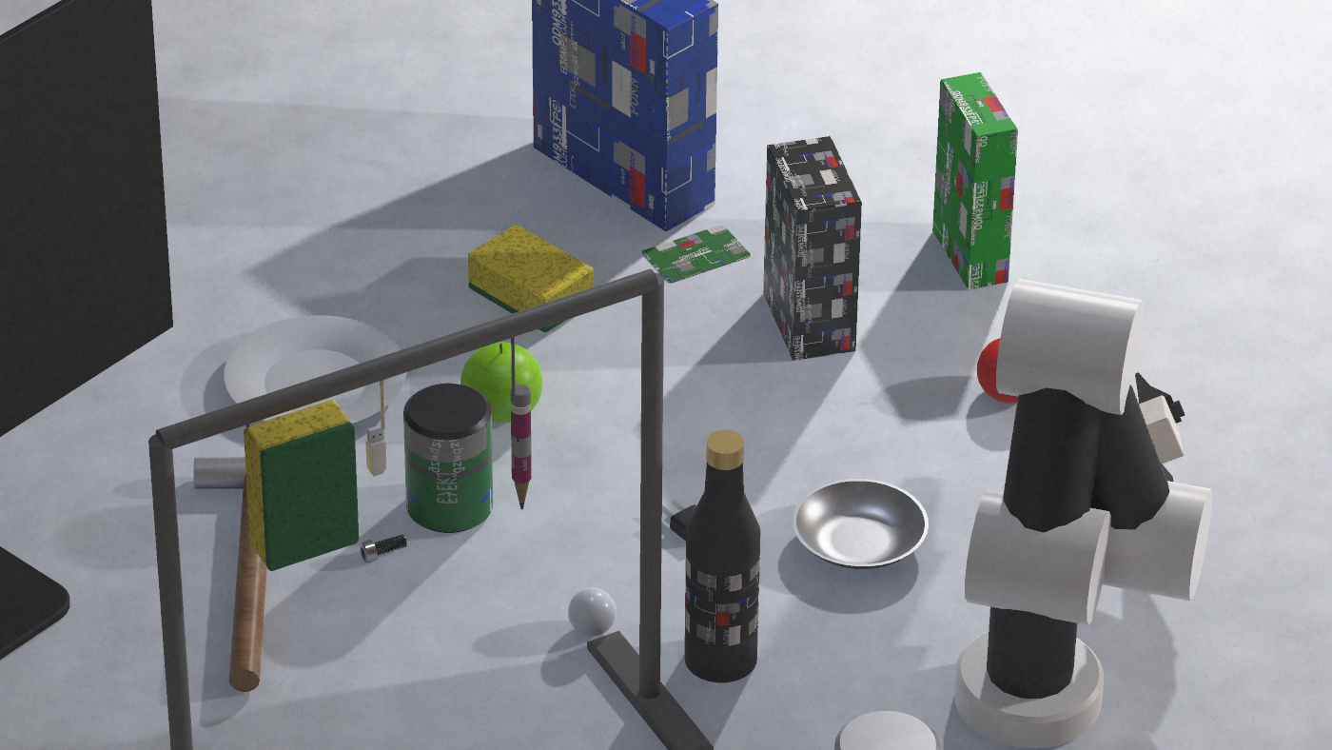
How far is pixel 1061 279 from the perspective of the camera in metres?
4.56

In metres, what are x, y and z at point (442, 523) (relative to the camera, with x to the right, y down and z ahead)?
(-0.189, 0.126, 4.267)

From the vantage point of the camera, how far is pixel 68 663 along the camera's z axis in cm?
414.4

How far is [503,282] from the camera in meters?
4.50

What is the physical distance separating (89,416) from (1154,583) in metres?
0.97

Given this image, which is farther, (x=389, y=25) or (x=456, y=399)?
(x=389, y=25)

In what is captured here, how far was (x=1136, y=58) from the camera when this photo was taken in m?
4.83

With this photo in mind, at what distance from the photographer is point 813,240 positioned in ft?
14.39

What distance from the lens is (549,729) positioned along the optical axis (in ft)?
13.41

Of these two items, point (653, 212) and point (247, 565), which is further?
point (653, 212)

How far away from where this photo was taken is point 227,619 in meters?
4.19

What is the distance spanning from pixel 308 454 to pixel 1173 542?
740 mm

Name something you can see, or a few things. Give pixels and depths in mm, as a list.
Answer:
- USB stick (376,450): 3795 mm
- sponge (302,484): 3732 mm

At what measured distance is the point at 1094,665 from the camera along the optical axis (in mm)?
4101

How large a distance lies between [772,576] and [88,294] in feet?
2.03

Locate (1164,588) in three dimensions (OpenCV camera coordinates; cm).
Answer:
(40.0, 17.2, 404.8)

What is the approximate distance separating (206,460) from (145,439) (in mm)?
88
